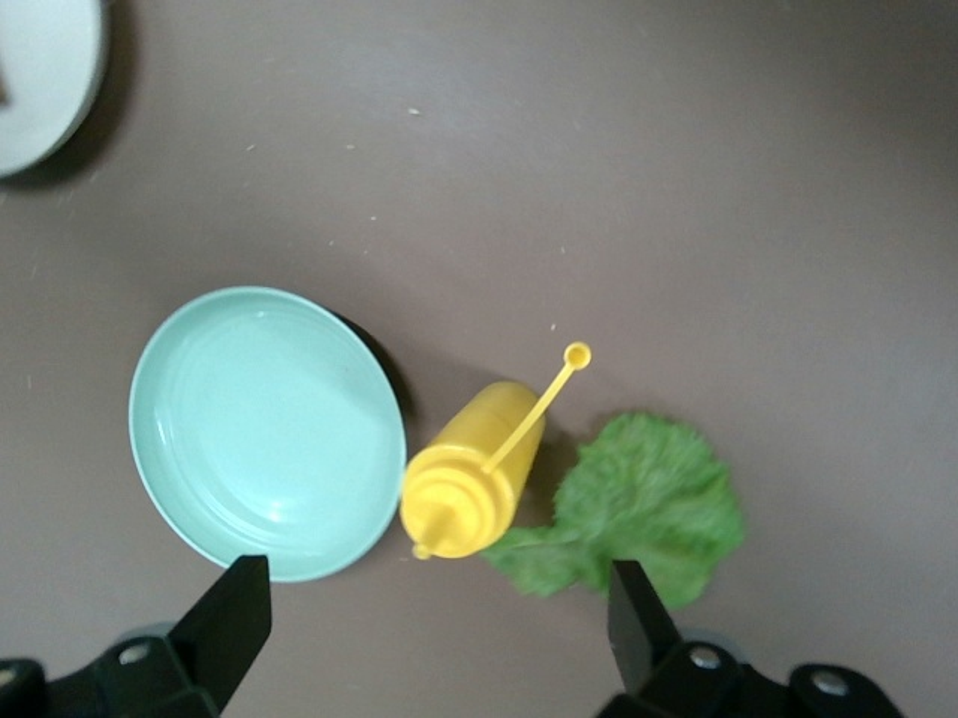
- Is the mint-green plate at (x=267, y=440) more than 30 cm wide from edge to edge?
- Nope
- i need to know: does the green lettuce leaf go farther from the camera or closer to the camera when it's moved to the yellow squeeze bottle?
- Closer
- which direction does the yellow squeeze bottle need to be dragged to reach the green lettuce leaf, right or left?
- Right
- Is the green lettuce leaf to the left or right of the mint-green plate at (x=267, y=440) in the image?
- Right
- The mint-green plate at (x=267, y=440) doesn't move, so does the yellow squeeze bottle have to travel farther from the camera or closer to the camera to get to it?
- Farther
